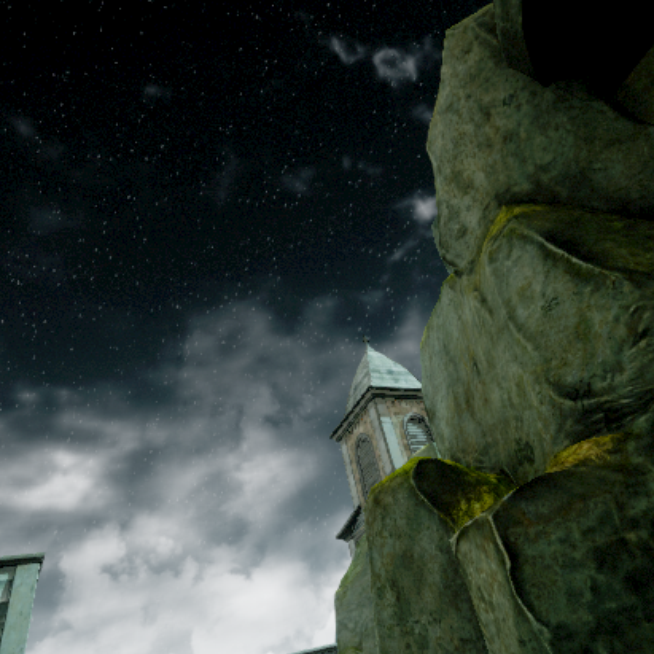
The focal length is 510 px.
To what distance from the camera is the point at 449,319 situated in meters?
6.33

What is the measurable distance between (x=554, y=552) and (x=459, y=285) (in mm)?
3481

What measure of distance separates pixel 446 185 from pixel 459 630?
4.69 metres

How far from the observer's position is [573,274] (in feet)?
11.7

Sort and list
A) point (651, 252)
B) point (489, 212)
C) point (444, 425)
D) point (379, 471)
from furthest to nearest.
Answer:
point (379, 471) > point (444, 425) > point (489, 212) > point (651, 252)

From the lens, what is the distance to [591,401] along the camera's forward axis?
10.6ft

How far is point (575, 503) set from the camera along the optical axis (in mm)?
2885

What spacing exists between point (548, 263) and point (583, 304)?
0.53 metres

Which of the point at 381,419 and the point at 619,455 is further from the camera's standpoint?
the point at 381,419

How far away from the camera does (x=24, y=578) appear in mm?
20362

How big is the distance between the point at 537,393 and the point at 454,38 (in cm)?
477

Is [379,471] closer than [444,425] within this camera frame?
No

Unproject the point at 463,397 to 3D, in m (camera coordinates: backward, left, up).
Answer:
(-5.83, -1.58, -0.77)

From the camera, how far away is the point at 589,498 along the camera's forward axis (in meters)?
2.86

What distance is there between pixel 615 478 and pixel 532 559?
65cm

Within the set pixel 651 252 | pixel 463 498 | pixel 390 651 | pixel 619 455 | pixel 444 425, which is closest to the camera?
pixel 619 455

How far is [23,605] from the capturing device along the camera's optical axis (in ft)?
64.0

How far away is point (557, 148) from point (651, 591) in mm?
3709

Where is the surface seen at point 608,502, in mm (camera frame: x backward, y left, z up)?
(-2798, -1560, -955)

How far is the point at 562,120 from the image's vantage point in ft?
14.9

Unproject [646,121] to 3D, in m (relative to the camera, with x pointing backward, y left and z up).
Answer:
(-3.95, -2.79, 1.79)

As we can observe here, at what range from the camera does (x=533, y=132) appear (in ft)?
15.7
